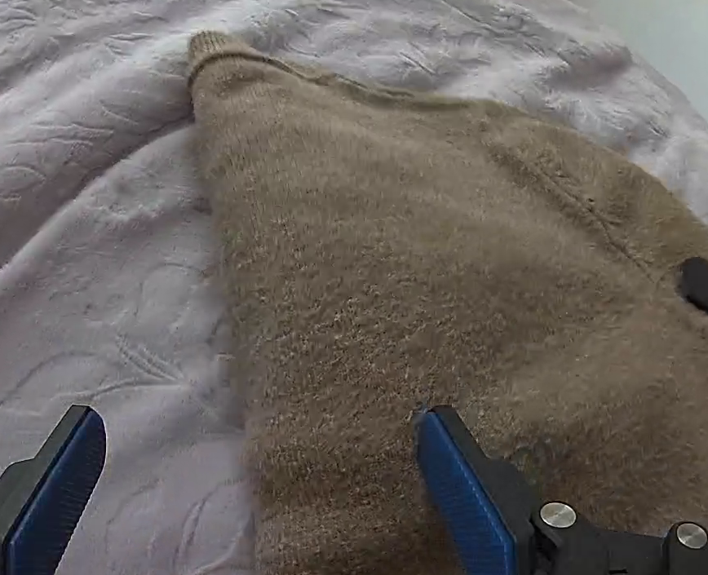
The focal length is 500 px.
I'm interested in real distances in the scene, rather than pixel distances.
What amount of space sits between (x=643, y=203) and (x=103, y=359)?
261mm

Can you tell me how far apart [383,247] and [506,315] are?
0.157ft

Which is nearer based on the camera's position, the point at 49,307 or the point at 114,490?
the point at 114,490

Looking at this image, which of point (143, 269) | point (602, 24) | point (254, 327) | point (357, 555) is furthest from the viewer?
point (602, 24)

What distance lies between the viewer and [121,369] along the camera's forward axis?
6.02 inches

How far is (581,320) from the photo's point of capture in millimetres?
179

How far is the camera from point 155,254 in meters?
0.180

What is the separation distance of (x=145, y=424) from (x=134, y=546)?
0.040 meters

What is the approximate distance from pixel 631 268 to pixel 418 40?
0.657 ft

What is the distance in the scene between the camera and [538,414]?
0.150 meters

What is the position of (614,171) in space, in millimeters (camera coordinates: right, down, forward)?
(143, -60, 242)

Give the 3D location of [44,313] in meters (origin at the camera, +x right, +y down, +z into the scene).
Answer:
(-0.106, 0.010, 0.151)

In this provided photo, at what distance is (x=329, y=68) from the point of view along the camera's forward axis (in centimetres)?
26.4

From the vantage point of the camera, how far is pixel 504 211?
19.8 cm

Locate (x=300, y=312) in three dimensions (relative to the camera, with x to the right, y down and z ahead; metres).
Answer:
(-0.016, 0.007, 0.148)

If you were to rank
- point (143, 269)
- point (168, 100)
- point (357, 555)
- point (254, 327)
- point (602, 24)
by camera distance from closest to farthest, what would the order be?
1. point (357, 555)
2. point (254, 327)
3. point (143, 269)
4. point (168, 100)
5. point (602, 24)

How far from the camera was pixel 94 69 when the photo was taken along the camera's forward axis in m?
0.208

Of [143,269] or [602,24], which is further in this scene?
[602,24]

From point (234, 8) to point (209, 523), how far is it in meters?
0.270

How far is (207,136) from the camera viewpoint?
0.612 feet

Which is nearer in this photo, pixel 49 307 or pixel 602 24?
pixel 49 307

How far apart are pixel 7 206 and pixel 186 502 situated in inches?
5.10

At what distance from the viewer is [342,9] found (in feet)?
0.970
